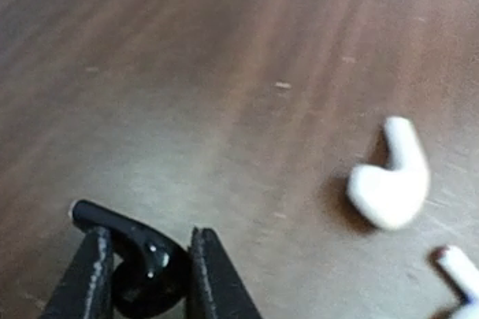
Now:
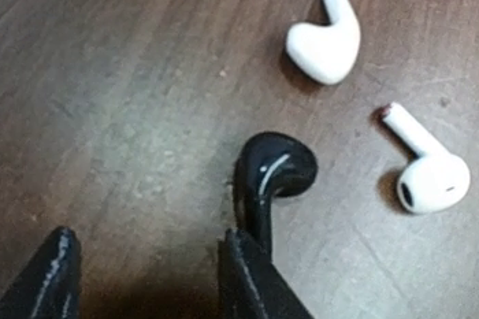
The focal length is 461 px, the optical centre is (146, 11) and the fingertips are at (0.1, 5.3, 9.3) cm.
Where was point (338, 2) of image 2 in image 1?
[405, 141]
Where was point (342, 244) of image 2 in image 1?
out of view
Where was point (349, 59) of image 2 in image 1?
[414, 206]
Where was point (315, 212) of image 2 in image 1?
out of view
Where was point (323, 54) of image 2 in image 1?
[387, 200]
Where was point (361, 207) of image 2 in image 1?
out of view
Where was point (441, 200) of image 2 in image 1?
out of view
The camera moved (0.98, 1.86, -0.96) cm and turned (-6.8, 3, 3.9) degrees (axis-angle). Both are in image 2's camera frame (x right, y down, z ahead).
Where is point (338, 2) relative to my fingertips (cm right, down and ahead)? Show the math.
In image 1: (405, 141)
Lens distortion: too large to triangulate
Depth ≈ 11.8 cm
Right of the camera ≈ 5.2 cm
Down from the camera ≈ -0.2 cm
From the fingertips = (right, down, depth) - fingertips = (5.2, -0.2, 11.8) - (0.1, 5.3, 9.3) = (5.1, -5.5, 2.5) cm
Between the fingers? no
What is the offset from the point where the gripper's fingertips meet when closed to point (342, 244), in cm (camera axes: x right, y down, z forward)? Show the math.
In image 1: out of view, so can't triangulate
Depth ≈ 9.5 cm
Right of the camera ≈ 4.8 cm
Down from the camera ≈ 5.7 cm
From the fingertips = (right, down, depth) - fingertips = (4.8, 5.7, 9.5) - (0.1, 5.3, 9.3) = (4.7, 0.4, 0.2) cm
Between the fingers? maybe
